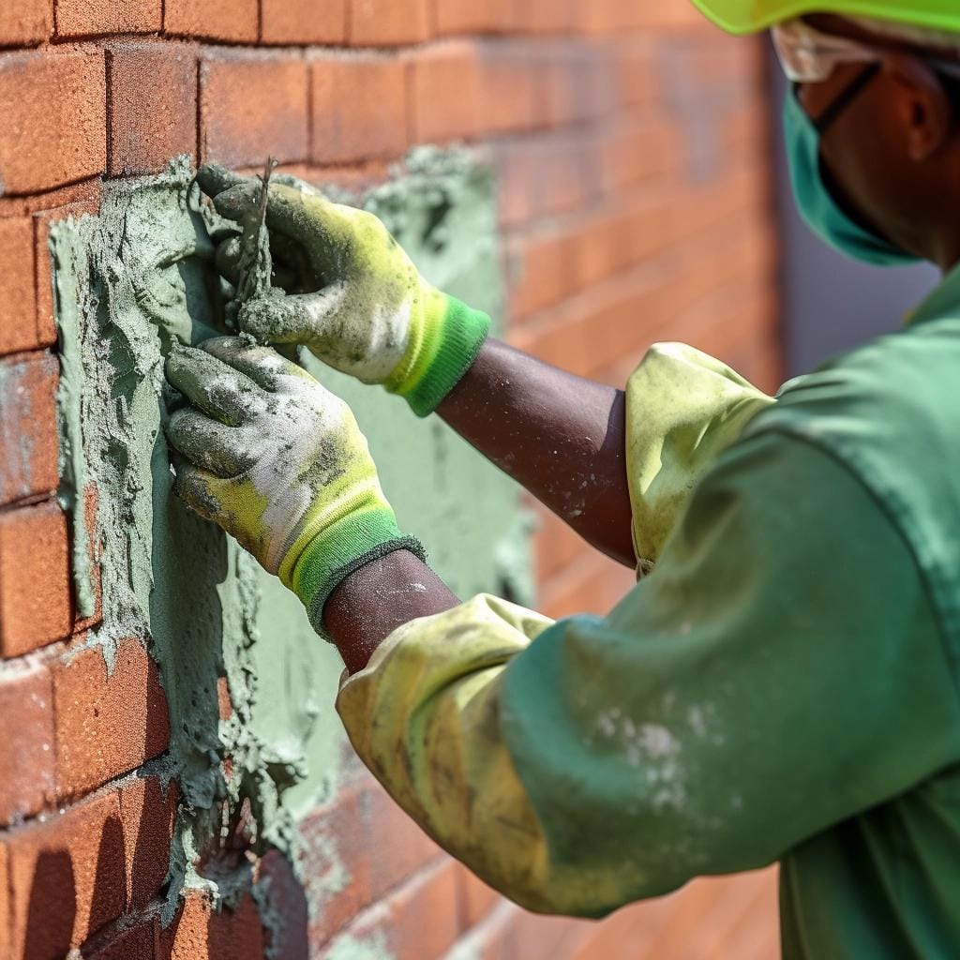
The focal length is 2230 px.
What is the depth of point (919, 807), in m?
1.29
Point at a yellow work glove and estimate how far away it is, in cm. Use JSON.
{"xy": [347, 291], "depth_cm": 150.5}
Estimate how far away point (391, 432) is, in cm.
179.9
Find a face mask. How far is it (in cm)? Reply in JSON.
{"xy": [822, 195], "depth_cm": 146.7}
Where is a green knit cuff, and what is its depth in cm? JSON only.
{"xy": [346, 556], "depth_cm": 140.9}
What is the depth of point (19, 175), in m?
1.31
